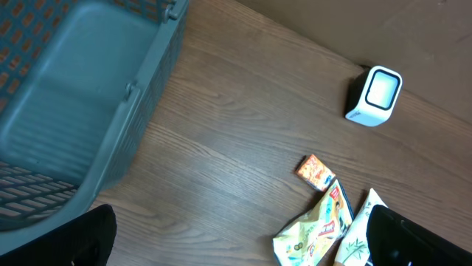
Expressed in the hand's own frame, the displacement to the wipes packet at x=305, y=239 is 0.14 metres to the right, 0.33 metres down and 0.26 metres forward.
